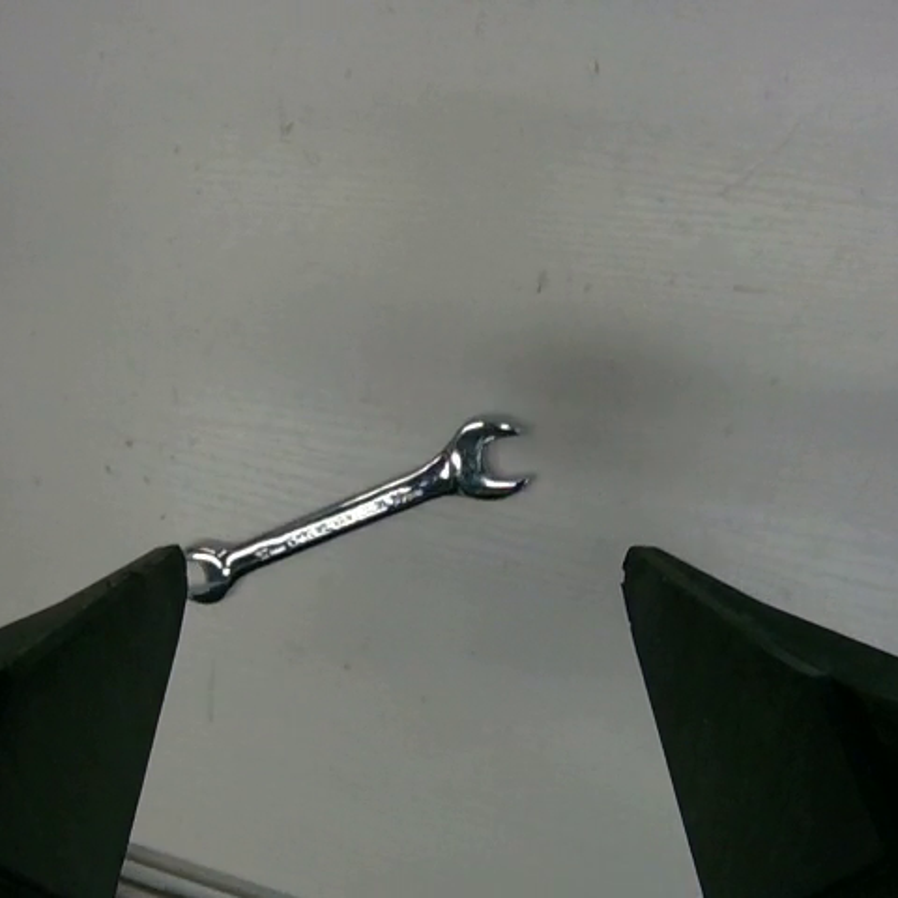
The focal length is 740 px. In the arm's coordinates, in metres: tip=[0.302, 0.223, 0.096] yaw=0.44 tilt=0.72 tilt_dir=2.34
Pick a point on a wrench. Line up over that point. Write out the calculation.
Wrench: at (455, 472)
Going straight down, the gripper lands at: (493, 471)
Error right in the picture ≈ -0.014 m
Error up in the picture ≈ -0.001 m
Picture right, in the arm's axes = (cos(yaw), sin(yaw)) = (cos(0.44), sin(0.44)) = (0.905, 0.426)
Picture up, in the arm's axes = (-sin(yaw), cos(yaw)) = (-0.426, 0.905)
Move = error right × picture right + error up × picture up = -0.014 × (0.905, 0.426) + (-0.001) × (-0.426, 0.905) = (-0.012, -0.007) m
Goal = tip + move = (0.302, 0.223) + (-0.012, -0.007) = (0.290, 0.216) m
Distance to move = √((-0.012)² + (-0.007)²) = 0.014 m
Lined up before moving (within 0.02 m)? 0.014 < 0.02, so yes
